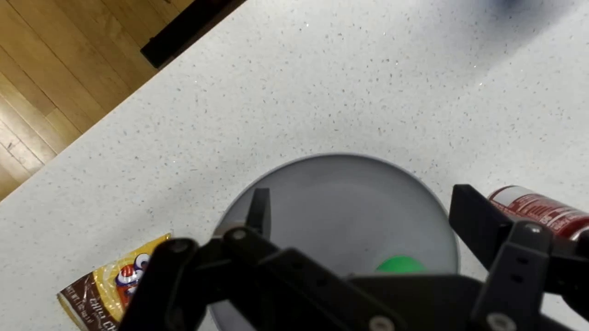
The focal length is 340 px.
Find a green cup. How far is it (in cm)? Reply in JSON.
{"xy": [401, 265], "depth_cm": 35.6}
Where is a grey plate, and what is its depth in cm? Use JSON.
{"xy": [332, 207], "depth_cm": 34.4}
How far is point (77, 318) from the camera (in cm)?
34.1
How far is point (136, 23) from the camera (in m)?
1.092
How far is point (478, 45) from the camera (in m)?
0.322
